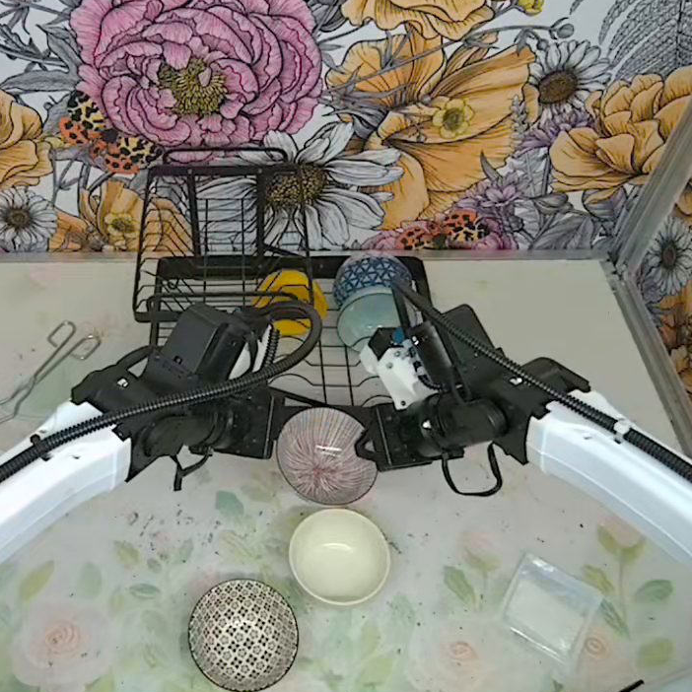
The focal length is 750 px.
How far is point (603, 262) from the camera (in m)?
1.266
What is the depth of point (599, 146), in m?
1.125
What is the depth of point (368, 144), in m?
1.114
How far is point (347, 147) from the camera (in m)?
1.118
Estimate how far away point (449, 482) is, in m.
0.734
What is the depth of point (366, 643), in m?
0.848
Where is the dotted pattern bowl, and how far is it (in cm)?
(243, 623), 84.7 cm
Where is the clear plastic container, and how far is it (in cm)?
(545, 606), 87.7 cm
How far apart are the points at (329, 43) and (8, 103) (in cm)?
45.8
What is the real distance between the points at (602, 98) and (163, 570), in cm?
87.9
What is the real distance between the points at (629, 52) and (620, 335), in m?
0.415
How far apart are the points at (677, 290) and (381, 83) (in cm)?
56.6
